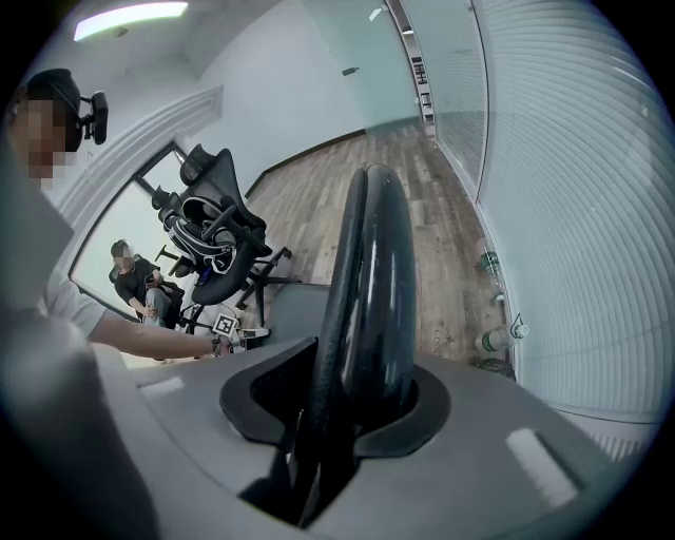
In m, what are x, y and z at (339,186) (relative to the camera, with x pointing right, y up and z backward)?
(0.018, 0.840, -1.561)

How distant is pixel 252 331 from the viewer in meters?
0.479

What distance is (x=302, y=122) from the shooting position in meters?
1.998

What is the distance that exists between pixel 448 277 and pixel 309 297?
0.715m

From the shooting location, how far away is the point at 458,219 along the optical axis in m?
0.853

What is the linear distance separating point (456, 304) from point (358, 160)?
1.811m

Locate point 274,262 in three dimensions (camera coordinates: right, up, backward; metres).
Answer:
(-0.446, 0.029, -1.085)

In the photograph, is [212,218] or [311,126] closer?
[212,218]

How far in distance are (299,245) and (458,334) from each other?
1.265m

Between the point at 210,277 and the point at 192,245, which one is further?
the point at 210,277

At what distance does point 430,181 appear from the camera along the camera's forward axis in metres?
1.088

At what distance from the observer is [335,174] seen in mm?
1721

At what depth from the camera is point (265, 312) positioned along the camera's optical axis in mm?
1103

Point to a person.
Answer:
(138, 280)

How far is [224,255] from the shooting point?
2.451 feet

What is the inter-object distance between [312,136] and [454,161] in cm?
223.6

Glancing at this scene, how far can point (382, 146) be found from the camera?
1.674 meters

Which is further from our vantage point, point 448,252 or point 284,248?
point 284,248

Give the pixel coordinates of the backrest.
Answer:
(369, 265)
